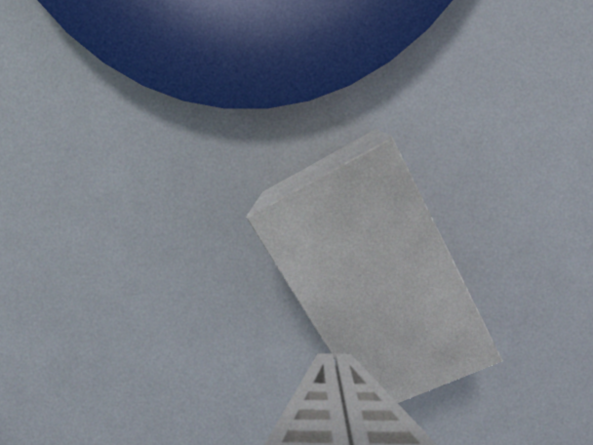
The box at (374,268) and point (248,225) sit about 3.6in from each other.
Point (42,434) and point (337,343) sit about 10.5in from each other.
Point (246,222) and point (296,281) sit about 2.6in from each other.
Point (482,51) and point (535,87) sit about 1.4in from each other.
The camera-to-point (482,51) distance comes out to 8.0in.
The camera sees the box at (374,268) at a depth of 7.3in.
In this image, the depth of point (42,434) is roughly 12.0in.
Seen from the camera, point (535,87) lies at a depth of 8.1in.
